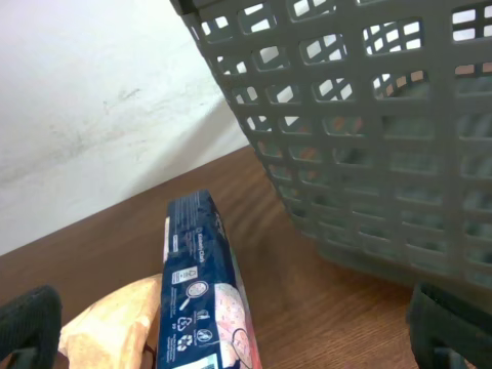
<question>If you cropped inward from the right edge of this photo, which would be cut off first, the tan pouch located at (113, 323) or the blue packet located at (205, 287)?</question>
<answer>The blue packet.</answer>
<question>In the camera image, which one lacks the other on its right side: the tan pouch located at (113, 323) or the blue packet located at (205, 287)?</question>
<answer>The blue packet.</answer>
